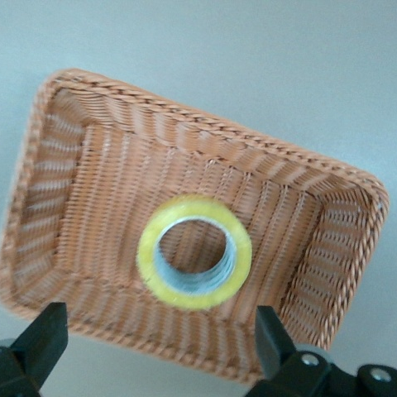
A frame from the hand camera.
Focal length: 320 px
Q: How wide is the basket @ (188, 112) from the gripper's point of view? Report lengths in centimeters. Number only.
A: 24.4
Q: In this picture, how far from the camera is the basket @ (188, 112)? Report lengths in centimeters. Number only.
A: 28.8
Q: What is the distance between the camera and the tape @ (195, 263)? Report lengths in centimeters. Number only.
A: 37.3
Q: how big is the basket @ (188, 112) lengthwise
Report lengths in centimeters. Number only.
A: 34.4
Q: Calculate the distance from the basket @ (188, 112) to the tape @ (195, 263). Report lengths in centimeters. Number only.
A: 17.4
